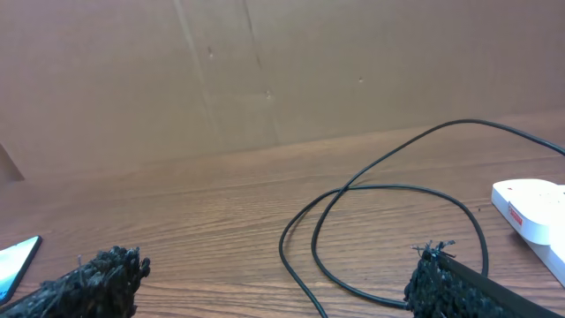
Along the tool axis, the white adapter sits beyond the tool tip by 17.4 cm.
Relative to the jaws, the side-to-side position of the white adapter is 25.1 cm right.
